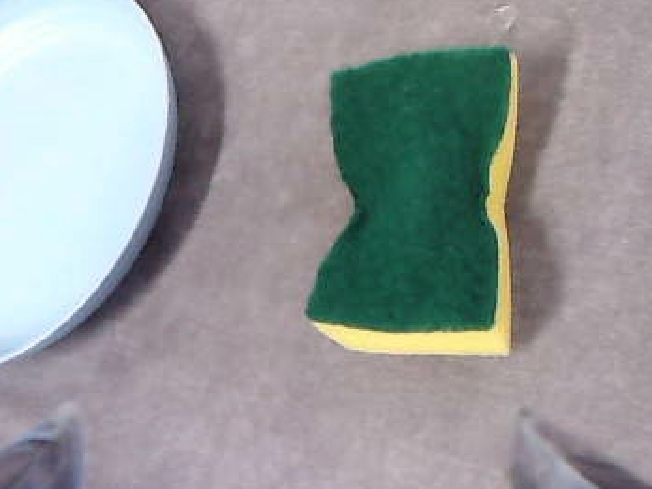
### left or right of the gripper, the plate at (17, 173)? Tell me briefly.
Pretty sure it's left.

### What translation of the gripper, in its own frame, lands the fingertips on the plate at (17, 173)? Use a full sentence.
It's 13.9 cm to the left, 3.6 cm down and 29.7 cm forward.

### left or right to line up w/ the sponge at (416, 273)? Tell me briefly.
Right, I think.

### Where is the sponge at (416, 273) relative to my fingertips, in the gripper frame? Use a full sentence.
The gripper should go 3.9 cm to the right, 2.9 cm down and 14.2 cm forward.

